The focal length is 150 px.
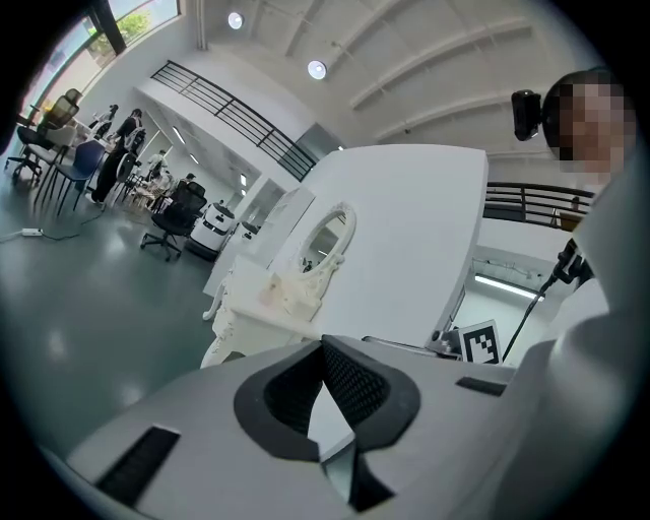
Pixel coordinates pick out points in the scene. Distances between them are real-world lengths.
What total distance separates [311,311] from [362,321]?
0.324 metres

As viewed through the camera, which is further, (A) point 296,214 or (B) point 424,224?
(A) point 296,214

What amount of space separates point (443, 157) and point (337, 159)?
7.243 ft

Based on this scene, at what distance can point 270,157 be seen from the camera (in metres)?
3.496

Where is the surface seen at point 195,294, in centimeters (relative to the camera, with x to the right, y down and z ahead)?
(-157.5, 41.8, 150.9)

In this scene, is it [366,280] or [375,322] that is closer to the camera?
[375,322]

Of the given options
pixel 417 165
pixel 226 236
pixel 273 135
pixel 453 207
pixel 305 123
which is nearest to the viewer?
pixel 453 207

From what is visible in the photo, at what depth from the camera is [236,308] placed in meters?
0.524

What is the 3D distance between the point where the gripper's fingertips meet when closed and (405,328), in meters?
0.505

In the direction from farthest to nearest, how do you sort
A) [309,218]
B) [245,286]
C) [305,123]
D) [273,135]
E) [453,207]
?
[305,123]
[273,135]
[309,218]
[245,286]
[453,207]

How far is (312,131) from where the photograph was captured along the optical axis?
168.20 inches

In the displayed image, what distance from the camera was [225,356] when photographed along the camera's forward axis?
20.88 inches

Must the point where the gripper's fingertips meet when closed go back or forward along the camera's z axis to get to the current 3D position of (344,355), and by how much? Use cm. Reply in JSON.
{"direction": "back", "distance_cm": 3.0}

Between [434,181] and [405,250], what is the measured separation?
47.1 cm

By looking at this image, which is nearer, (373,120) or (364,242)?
(364,242)

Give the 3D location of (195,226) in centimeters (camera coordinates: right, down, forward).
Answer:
(-256.4, -64.4, 246.0)

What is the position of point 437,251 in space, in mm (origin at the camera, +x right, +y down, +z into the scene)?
(446, -33, 535)

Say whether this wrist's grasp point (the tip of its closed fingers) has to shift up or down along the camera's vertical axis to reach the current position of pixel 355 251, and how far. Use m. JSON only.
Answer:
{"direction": "up", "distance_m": 0.102}

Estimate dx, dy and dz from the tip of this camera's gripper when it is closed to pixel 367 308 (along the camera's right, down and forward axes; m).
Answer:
(0.176, 0.163, 0.539)

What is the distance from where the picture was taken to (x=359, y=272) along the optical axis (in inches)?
31.30

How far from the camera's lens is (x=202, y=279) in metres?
1.905

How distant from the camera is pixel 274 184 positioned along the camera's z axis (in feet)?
12.514

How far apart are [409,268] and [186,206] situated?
289.7 cm

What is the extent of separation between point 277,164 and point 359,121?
3336 mm

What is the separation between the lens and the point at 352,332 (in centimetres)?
63.4

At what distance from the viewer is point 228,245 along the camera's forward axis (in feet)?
5.642

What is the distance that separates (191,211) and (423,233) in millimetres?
2872
